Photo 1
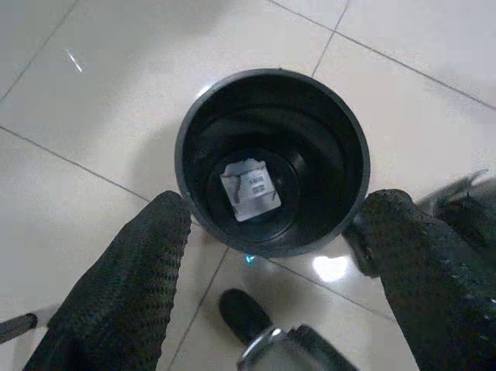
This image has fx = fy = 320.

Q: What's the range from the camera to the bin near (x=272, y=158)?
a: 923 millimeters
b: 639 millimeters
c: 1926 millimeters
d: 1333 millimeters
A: b
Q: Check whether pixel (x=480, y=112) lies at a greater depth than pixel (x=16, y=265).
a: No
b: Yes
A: b
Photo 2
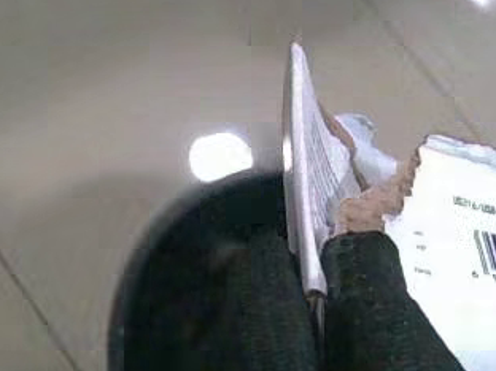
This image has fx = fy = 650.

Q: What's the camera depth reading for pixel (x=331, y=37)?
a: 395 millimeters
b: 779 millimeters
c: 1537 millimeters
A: b
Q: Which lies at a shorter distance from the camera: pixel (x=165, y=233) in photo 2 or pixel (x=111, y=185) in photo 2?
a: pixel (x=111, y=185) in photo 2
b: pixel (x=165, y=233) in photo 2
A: b
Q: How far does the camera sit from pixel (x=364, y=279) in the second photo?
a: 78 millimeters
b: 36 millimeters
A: a
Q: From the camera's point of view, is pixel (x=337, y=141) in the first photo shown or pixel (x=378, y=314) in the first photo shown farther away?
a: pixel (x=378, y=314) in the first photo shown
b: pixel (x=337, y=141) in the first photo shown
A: a
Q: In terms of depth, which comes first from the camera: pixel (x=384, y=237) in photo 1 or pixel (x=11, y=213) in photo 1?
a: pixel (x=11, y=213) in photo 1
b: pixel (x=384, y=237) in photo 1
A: b
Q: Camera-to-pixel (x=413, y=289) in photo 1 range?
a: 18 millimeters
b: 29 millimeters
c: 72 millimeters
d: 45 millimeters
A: c
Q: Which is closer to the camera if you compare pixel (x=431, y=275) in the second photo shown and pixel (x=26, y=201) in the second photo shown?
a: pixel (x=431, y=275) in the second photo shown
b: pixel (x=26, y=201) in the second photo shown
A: a
